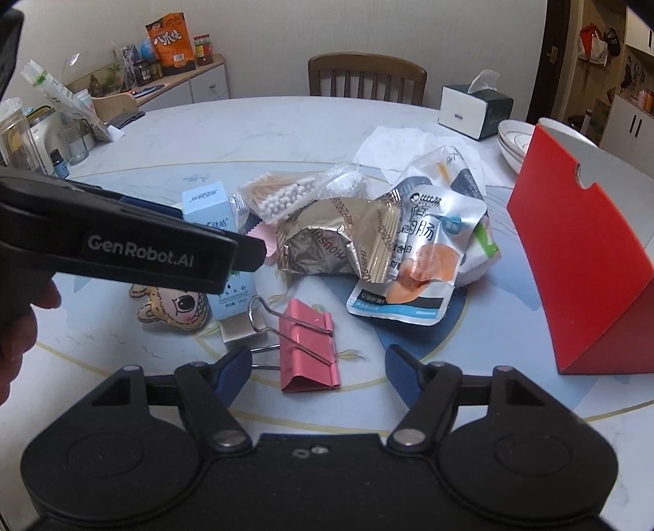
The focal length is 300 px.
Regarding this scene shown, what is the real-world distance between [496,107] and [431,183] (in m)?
0.324

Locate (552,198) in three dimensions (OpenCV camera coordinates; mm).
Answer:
(196, -69, 198)

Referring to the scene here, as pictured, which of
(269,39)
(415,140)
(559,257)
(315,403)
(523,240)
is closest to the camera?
(315,403)

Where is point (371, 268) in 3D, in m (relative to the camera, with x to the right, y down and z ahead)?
(0.032, -0.007, 0.193)

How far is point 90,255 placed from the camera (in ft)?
0.218

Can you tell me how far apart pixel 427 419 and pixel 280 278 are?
17.5 centimetres

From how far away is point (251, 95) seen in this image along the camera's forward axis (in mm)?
1101

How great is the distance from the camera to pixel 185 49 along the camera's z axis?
79.2cm

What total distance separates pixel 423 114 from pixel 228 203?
0.470 metres

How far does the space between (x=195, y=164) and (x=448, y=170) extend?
31.0 centimetres

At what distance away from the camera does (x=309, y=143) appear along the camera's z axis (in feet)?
1.258

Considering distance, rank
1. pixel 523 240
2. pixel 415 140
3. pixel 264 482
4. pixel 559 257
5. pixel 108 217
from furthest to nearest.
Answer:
1. pixel 415 140
2. pixel 523 240
3. pixel 559 257
4. pixel 108 217
5. pixel 264 482

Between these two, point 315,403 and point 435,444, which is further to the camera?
point 315,403

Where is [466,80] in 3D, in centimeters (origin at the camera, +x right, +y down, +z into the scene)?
(57.1, -78.1, 90.5)

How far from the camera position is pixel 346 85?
101.8cm

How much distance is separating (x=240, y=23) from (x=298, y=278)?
1.213m

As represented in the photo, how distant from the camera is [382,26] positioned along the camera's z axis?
31.95 inches

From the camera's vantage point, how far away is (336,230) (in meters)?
0.192

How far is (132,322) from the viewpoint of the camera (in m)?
0.199

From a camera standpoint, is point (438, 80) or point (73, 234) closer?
point (73, 234)

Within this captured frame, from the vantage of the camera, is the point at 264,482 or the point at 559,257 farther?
the point at 559,257

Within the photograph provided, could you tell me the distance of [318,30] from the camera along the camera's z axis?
858mm

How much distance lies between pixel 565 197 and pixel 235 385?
0.851 ft
